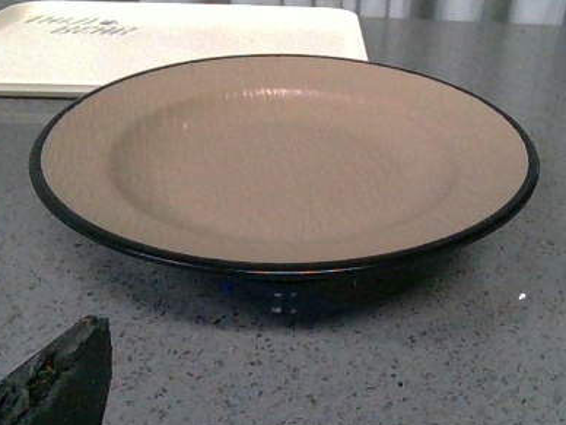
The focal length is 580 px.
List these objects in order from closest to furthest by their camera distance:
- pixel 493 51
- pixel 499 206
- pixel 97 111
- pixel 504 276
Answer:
1. pixel 499 206
2. pixel 504 276
3. pixel 97 111
4. pixel 493 51

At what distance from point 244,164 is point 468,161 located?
0.365ft

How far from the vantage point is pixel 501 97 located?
459mm

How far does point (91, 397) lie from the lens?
0.093 meters

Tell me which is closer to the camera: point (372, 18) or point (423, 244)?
point (423, 244)

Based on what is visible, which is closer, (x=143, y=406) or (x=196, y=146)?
(x=143, y=406)

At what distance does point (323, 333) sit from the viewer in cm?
22.4

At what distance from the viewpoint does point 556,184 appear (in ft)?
1.087

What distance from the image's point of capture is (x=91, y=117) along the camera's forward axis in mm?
283

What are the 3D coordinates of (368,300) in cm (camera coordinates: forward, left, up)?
(24.1, -3.5, -3.6)

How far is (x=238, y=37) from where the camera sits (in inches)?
23.22

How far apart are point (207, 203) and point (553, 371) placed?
159mm

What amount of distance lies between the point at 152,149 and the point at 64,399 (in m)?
0.219

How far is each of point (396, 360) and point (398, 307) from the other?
0.096 ft

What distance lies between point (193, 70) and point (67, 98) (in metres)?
0.149

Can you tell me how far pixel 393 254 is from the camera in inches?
7.34

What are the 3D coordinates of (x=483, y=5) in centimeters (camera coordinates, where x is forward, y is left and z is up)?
(67.1, -23.4, 24.2)

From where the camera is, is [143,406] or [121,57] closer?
[143,406]

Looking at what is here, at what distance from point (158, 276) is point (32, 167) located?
0.068m

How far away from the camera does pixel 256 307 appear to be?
23.7 cm

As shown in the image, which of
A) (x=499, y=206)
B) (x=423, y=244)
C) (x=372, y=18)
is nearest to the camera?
(x=423, y=244)

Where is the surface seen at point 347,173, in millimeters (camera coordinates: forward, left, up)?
(293, -33, 20)

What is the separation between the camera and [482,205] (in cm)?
22.2
